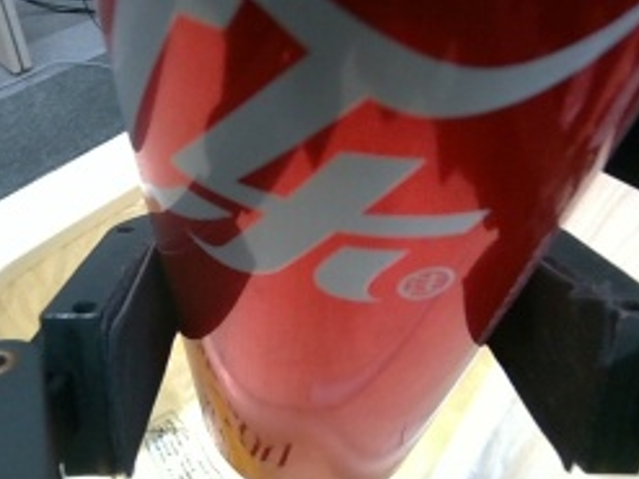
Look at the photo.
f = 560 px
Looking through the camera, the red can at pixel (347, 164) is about 0.047 meters away.
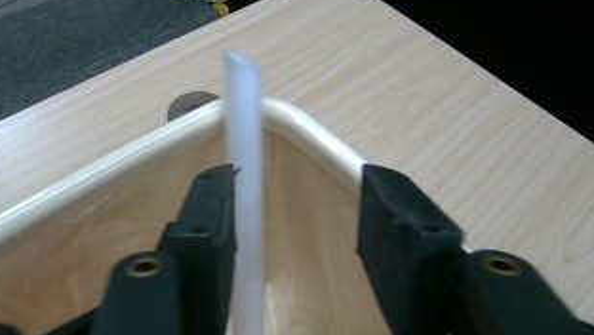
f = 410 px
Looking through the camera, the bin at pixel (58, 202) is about 0.113 meters away.
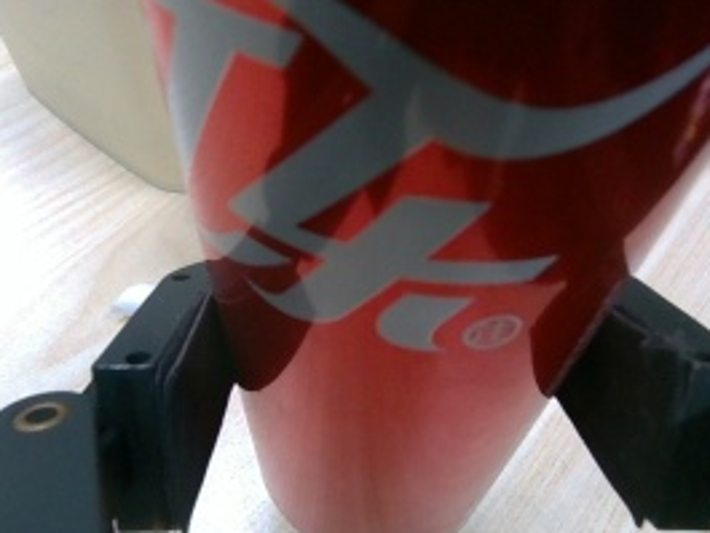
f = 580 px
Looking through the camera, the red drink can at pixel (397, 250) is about 0.054 meters away.
